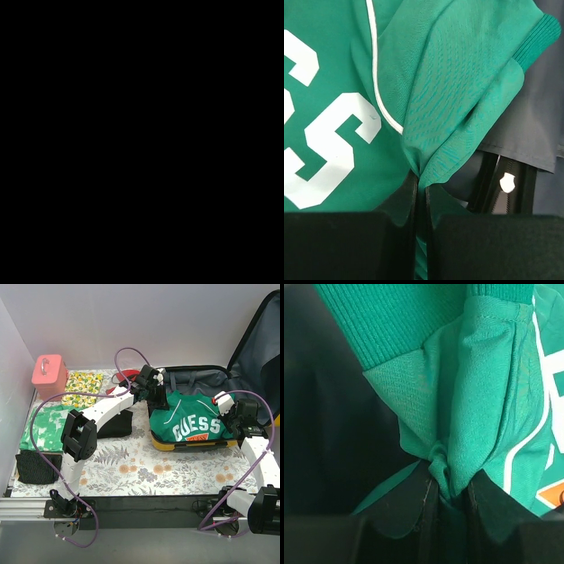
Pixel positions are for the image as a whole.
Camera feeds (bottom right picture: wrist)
The spot at <463, 445> — depth in cm? Answer in JSON. Answer: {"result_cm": 11.1}
Is it the spot at <484, 331> or the spot at <553, 357> that's closer to the camera? Answer in JSON. Answer: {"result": "spot at <484, 331>"}
Which would the camera see as farther away: the spot at <290, 469> or the spot at <491, 290>? Answer in JSON. Answer: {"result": "spot at <290, 469>"}
